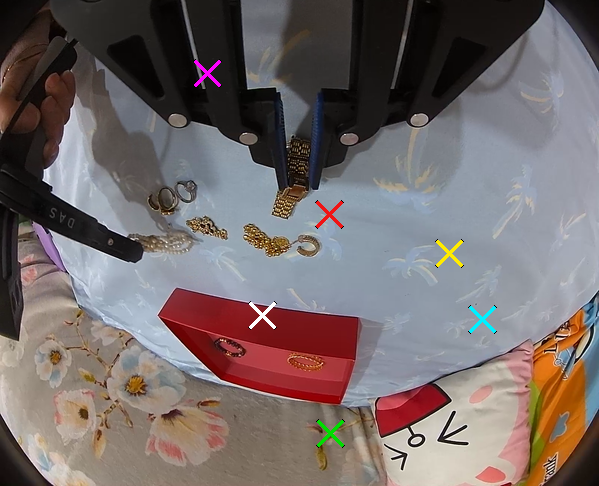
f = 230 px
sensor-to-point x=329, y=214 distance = 15 centimeters
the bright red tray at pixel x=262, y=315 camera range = 24 centimeters
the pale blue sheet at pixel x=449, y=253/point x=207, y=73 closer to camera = point x=207, y=73
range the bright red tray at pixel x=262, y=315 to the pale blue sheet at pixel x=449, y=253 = 19 centimeters
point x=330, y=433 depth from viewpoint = 40 centimeters
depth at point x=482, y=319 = 19 centimeters
